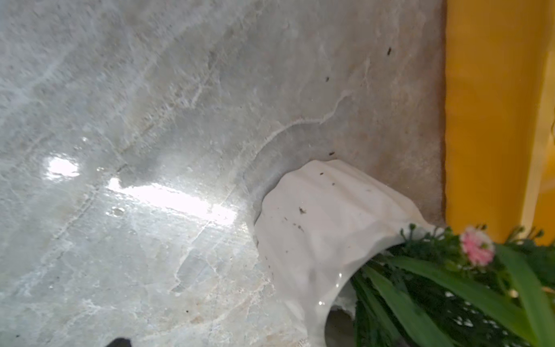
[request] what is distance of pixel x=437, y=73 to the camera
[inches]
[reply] 7.5 in
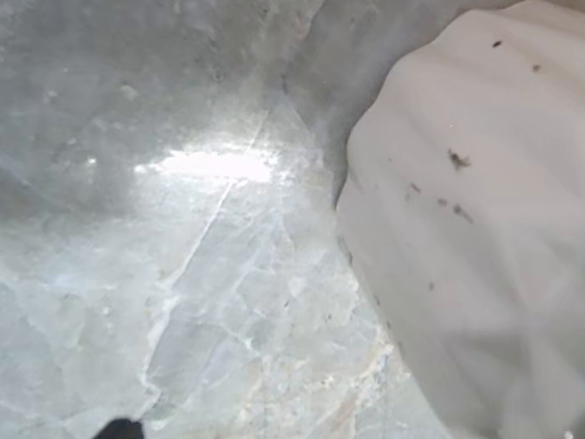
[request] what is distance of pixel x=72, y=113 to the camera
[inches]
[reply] 4.8 in
